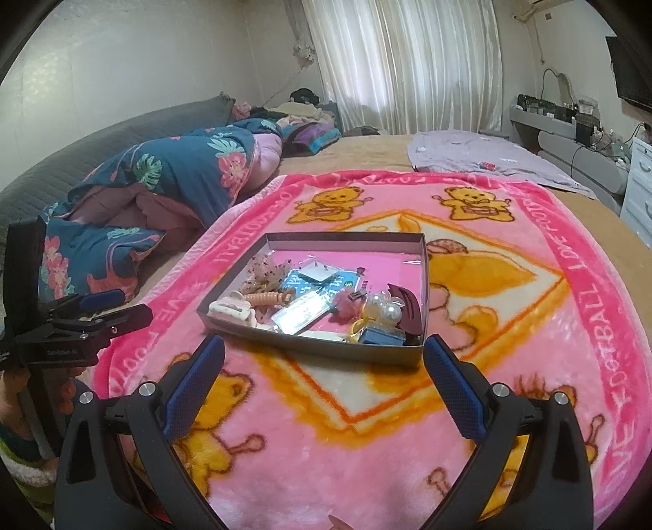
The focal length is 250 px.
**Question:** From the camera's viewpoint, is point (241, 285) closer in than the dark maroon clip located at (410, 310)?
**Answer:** no

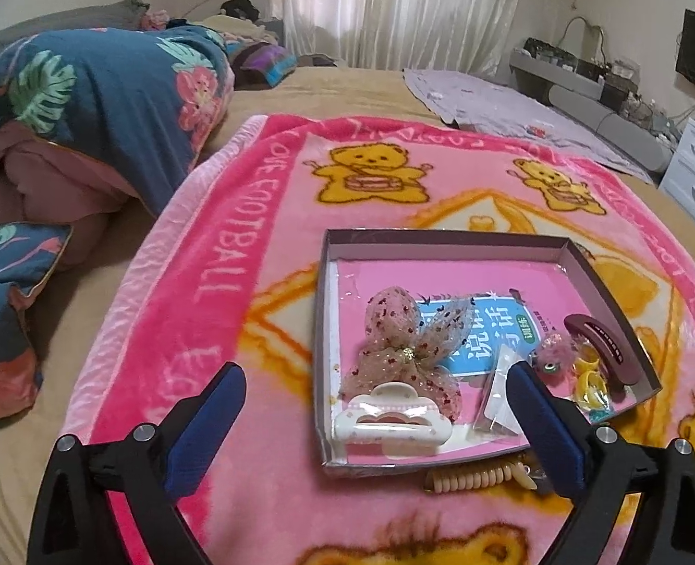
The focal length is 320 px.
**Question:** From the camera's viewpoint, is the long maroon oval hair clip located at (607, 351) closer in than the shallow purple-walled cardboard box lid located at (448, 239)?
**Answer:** yes

